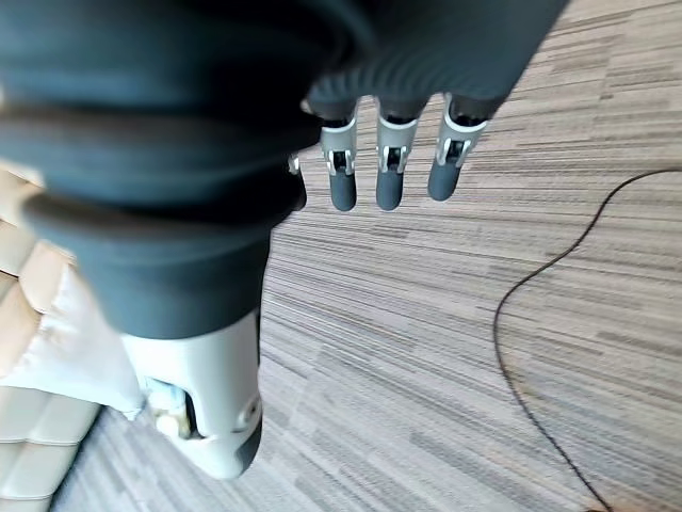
What distance separates the point at x=169, y=316 from the camera?
=> 0.061 m.
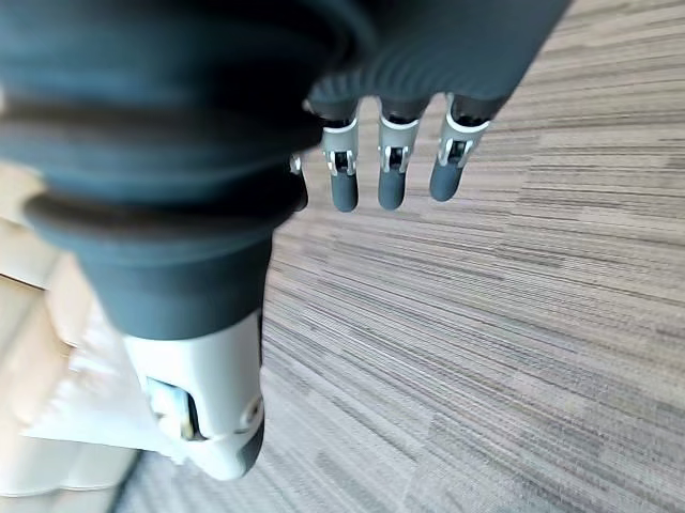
What distance separates the point at x=674, y=431 from the camera?
=> 0.421 m.
